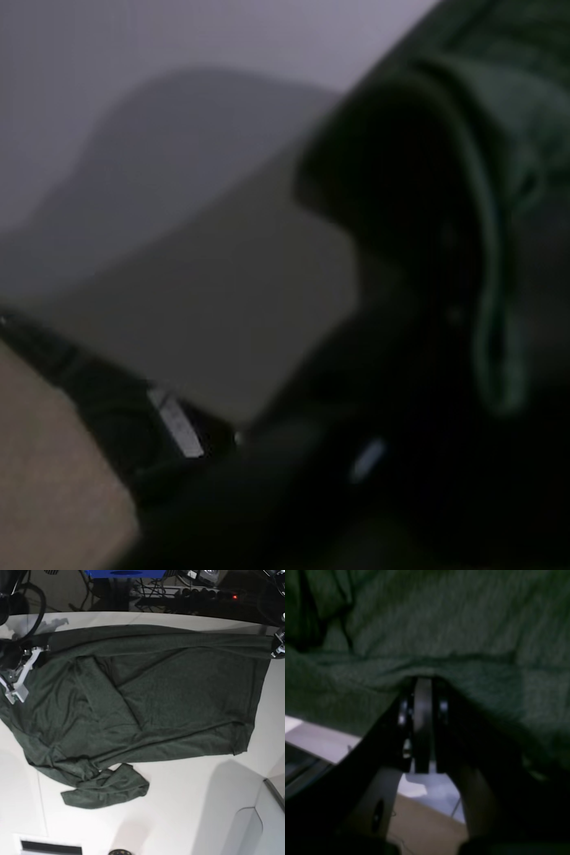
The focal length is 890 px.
the spot at column 23, row 95 camera depth: 16 centimetres
distance from camera to the spot at column 329, row 245: 17 centimetres
the spot at column 222, row 266 camera range: 17 centimetres
camera-to-spot at column 137, row 22 distance: 16 centimetres
viewer distance to the spot at column 130, row 141: 16 centimetres
camera-to-spot at column 541, row 51 distance: 16 centimetres
